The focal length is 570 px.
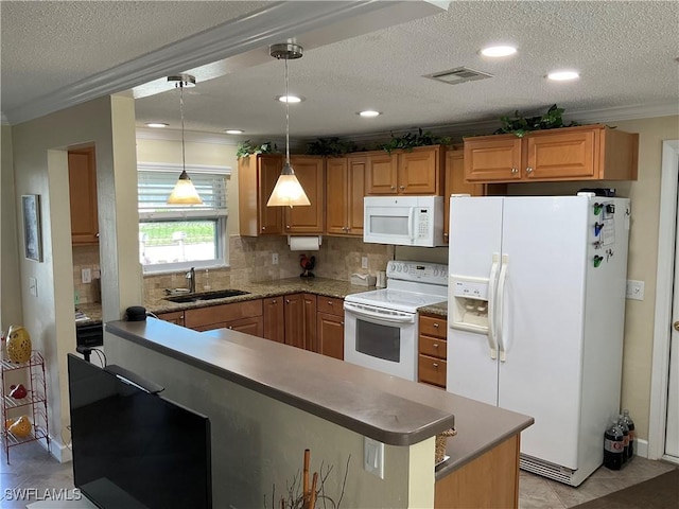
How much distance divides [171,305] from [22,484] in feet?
5.05

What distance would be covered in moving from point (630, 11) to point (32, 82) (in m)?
2.70

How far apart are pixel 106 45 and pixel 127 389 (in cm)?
131

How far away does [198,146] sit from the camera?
516cm

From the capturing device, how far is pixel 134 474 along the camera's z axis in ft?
6.82

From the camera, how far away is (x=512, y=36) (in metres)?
2.08

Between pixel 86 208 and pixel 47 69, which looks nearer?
pixel 47 69

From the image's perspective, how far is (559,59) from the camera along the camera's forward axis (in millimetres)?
2408

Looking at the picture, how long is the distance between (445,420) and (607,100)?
2.59 meters

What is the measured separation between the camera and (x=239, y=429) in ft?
7.01

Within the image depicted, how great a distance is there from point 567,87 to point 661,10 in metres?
1.23

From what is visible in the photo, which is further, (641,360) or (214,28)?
(641,360)

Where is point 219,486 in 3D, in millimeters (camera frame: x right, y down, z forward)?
(-482, 927, 2275)

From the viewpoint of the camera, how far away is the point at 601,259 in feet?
11.2

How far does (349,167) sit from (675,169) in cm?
263

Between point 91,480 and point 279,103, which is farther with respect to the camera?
point 279,103

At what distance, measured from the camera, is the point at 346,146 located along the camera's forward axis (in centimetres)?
539

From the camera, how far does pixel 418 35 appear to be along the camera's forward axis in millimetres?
2080

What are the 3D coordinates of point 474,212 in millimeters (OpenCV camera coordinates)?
(896, -277, 3766)

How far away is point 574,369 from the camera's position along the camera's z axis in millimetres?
3369

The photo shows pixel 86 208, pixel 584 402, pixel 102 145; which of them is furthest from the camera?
pixel 86 208

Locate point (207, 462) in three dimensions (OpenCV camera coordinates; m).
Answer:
(-0.41, 0.64, 1.75)

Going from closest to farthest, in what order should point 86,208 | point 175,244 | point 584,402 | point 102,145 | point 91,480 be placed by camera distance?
point 91,480 → point 102,145 → point 584,402 → point 86,208 → point 175,244
